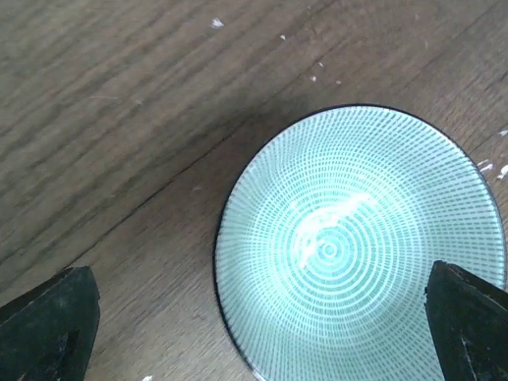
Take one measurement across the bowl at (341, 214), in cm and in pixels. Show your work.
Actual span ~ 11.0 cm
Edge pixels: (216, 243), (503, 243)
Apparent span = 503 - 216 = 287 px
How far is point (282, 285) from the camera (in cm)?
17.8
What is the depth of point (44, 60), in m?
0.185
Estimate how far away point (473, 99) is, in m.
0.220
